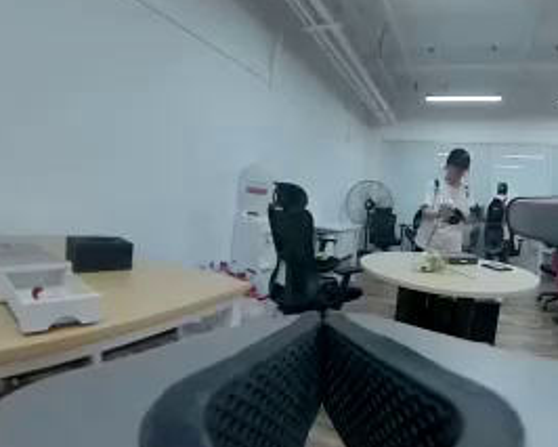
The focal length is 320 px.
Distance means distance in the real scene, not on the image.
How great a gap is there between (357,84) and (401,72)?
1.677 m

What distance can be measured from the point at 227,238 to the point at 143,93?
1.306 metres

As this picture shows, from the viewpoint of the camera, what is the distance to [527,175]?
4418 millimetres

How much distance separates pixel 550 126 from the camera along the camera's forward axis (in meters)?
4.198

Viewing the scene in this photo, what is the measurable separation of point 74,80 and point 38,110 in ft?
0.777

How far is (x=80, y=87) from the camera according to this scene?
4.569ft

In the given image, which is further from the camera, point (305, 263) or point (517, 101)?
point (517, 101)

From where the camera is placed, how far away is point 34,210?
133.2 centimetres

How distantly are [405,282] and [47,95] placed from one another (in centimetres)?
184.2

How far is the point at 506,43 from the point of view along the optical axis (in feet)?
11.306

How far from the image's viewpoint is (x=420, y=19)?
339.6cm

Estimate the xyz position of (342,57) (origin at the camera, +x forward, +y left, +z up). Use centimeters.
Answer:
(313.2, -69.1, 183.5)

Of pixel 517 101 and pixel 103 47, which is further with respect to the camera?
pixel 517 101

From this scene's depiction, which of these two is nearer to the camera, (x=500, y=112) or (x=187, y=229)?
(x=187, y=229)

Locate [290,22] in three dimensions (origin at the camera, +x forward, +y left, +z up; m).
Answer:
(2.940, -0.080, 2.143)

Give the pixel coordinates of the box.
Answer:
(34, 282)

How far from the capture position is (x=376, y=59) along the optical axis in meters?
4.129

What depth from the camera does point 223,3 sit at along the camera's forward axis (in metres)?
2.077
